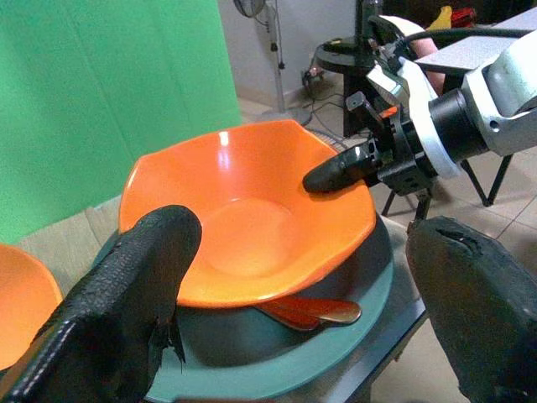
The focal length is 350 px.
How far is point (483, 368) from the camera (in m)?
0.07
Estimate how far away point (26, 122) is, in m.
0.33
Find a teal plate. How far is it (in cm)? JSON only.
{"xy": [251, 369], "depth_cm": 21.4}
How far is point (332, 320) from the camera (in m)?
0.22
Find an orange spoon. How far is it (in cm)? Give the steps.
Location: (305, 311)
Endpoints: (261, 310), (358, 318)
Apparent size = √((358 - 261)² + (318 - 310)²) = 97 px
True size ≈ 6.6 cm
Distance = focal length · true size / apparent size = 350 · 6.6 / 97 = 23.8 cm
